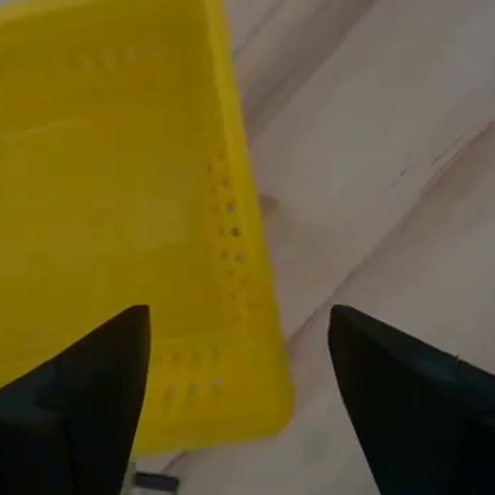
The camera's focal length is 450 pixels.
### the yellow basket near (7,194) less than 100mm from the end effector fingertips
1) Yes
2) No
2

